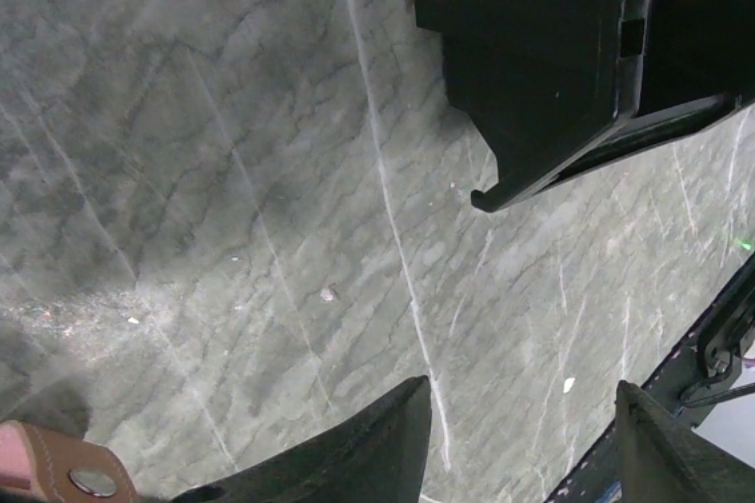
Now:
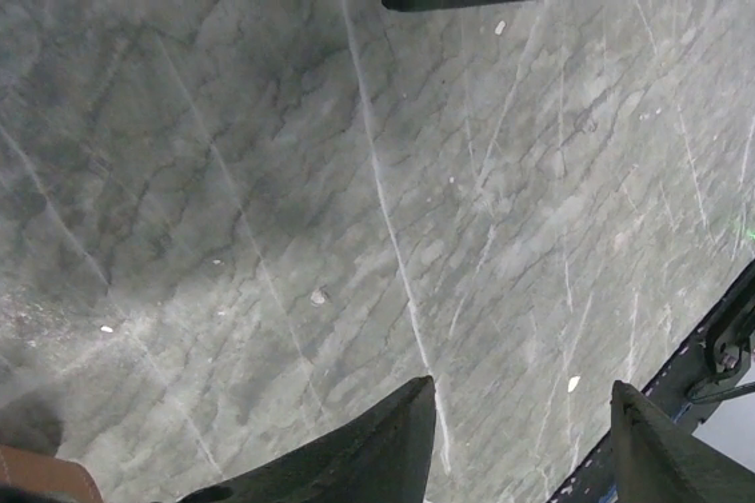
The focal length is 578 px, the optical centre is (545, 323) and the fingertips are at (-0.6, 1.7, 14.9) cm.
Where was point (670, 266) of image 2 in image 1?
[660, 271]
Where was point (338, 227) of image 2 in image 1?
[346, 228]
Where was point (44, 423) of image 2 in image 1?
[73, 409]
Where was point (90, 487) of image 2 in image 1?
[118, 469]
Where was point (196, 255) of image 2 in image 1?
[216, 252]
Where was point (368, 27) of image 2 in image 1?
[376, 43]
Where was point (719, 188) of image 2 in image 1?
[707, 197]
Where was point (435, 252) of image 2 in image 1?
[436, 254]
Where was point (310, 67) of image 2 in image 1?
[323, 79]
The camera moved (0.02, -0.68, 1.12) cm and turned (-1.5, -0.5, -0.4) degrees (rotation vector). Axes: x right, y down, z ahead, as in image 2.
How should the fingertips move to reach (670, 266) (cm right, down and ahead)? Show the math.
In image 1: (660, 271)
Lens distortion: small
Without the rotation = (660, 271) rotated by (1.5, 0.5, 0.4) degrees = (666, 256)
Disparity in y = 256 - 266 = -10 px
Pixels from centre = 256 - 323 = -67 px
Depth = (focal length * move down - pixels from centre * move ahead) / disparity = (578 * (-0.68) - (-67) * 1.12) / (-10) = (-393.04 - (-75.04)) / (-10) = -318 / (-10) = 31.8 cm
Right of the camera = (x - centre x) * depth / focal length = (670 - 545) * 31.8 / 578 = 6.9 cm
Down from the camera = (y - centre y) * depth / focal length = (266 - 323) * 31.8 / 578 = -3.1 cm
From the fingertips = (right, down, depth) - fingertips = (6.9, -3.1, 31.8) - (-0.6, 1.7, 14.9) = (7.5, -4.8, 16.9) cm
Is that point where the fingertips would close? no
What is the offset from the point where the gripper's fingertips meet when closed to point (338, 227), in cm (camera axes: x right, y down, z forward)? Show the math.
In image 1: (346, 228)
Lens distortion: small
Without the rotation = (346, 228) rotated by (1.5, 0.5, 0.4) degrees = (351, 211)
Disparity in y = 211 - 227 = -16 px
Pixels from centre = 211 - 323 = -112 px
Depth = (focal length * move down - pixels from centre * move ahead) / disparity = (578 * (-0.68) - (-112) * 1.12) / (-16) = (-393.04 - (-125.44)) / (-16) = -267.6 / (-16) = 16.7 cm
Right of the camera = (x - centre x) * depth / focal length = (338 - 545) * 16.7 / 578 = -6.0 cm
Down from the camera = (y - centre y) * depth / focal length = (227 - 323) * 16.7 / 578 = -2.8 cm
From the fingertips = (right, down, depth) - fingertips = (-6.0, -2.8, 16.7) - (-0.6, 1.7, 14.9) = (-5.4, -4.5, 1.8) cm
Is that point where the fingertips would close? no
